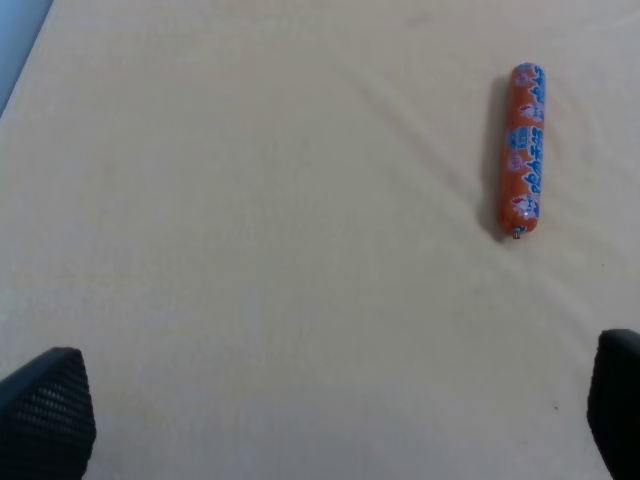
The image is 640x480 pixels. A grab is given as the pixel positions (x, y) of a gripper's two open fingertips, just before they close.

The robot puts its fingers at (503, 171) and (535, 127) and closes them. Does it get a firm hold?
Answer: No

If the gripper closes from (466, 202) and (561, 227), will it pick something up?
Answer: No

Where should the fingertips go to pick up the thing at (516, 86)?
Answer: [[485, 147], [552, 159]]

